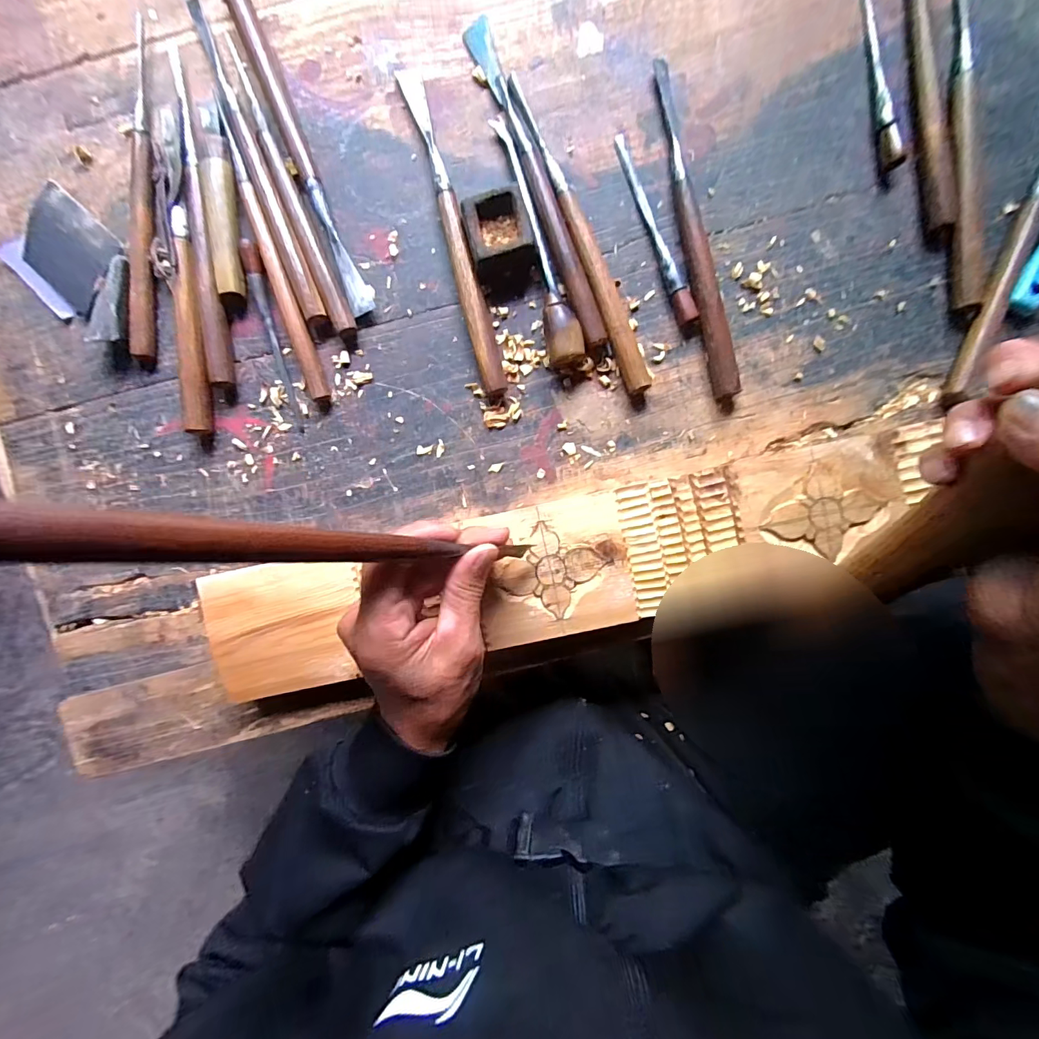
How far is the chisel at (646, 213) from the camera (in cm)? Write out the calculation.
Edges: (618, 134), (693, 333)
True size ≈ 16.2 cm
Size in the image = sqrt((693 - 618)^2 + (333 - 134)^2) = 213 px
Focal length ≈ 460 px
Depth = focal length * true size / size in the image = 460 * 16.2 / 213 = 35.0 cm
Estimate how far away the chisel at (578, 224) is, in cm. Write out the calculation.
Edges: (517, 77), (644, 400)
True size ≈ 26.3 cm
Size in the image = sqrt((644 - 517)^2 + (400 - 77)^2) = 347 px
Depth = focal length * true size / size in the image = 460 * 26.3 / 347 = 34.9 cm
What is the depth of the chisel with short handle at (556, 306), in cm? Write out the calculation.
Edges: (501, 116), (565, 377)
True size ≈ 20.0 cm
Size in the image = sqrt((565 - 501)^2 + (377 - 116)^2) = 269 px
Depth = focal length * true size / size in the image = 460 * 20.0 / 269 = 34.2 cm
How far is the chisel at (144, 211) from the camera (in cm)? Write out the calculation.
Edges: (144, 21), (142, 367)
True size ≈ 26.8 cm
Size in the image = sqrt((144 - 142)^2 + (367 - 21)^2) = 346 px
Depth = focal length * true size / size in the image = 460 * 26.8 / 346 = 35.6 cm
